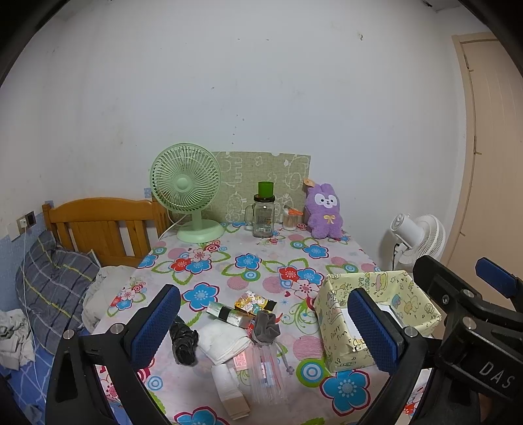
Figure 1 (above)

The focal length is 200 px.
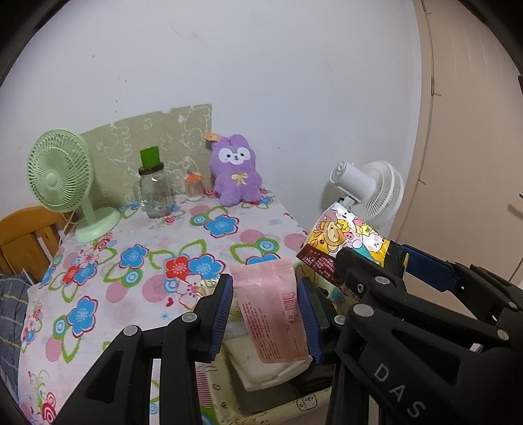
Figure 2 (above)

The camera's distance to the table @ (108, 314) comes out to 25 centimeters.
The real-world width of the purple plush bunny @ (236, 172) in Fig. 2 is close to 13 centimeters.
